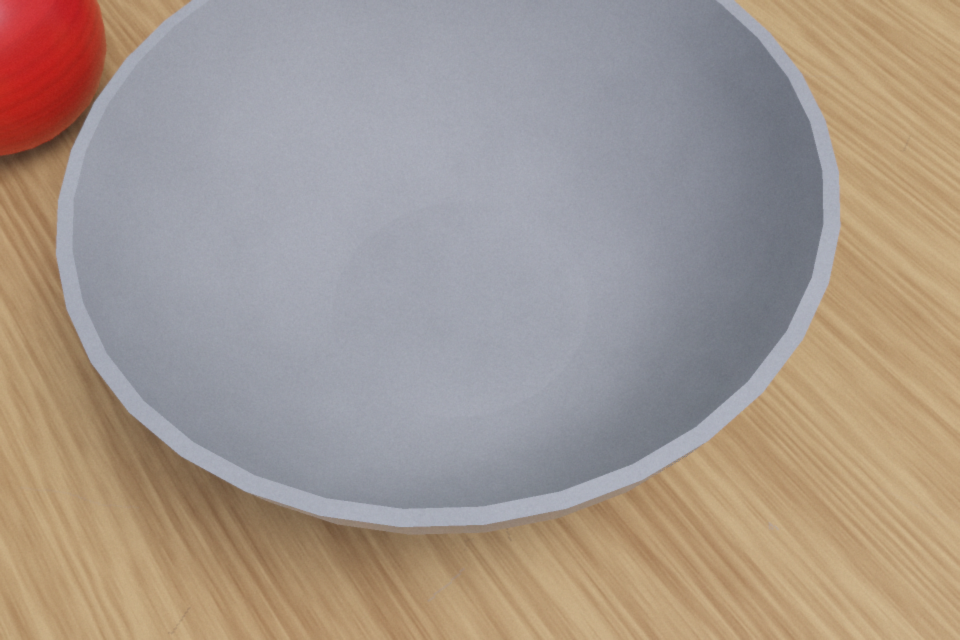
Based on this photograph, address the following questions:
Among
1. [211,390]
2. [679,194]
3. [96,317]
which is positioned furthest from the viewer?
[679,194]

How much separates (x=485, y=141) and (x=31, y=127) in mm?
112

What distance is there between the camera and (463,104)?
260 mm

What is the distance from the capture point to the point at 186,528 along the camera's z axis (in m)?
0.220

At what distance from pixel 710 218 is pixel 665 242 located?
1.3cm

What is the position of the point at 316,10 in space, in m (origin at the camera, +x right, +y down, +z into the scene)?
(-0.039, -0.073, 0.245)

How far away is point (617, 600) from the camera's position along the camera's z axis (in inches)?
8.19

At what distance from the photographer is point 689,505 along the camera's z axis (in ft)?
0.716

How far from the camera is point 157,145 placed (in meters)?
0.226

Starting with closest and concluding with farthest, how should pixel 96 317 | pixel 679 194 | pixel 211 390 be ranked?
1. pixel 96 317
2. pixel 211 390
3. pixel 679 194

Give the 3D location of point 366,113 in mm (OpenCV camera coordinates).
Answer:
(-28, -51, 258)

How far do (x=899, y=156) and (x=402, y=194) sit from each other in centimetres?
12.8

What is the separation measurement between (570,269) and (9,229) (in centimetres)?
14.3

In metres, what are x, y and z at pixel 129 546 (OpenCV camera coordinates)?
(-0.074, 0.048, 0.218)

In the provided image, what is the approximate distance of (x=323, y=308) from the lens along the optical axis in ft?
0.798

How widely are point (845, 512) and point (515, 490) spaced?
0.235ft

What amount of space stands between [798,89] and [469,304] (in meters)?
0.086

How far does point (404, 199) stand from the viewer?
25.9cm

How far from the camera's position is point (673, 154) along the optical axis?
0.789ft

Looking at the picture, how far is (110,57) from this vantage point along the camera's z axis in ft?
0.977

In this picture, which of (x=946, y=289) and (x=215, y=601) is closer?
(x=215, y=601)

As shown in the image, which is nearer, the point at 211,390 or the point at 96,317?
the point at 96,317

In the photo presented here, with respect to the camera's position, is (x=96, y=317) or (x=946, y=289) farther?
(x=946, y=289)
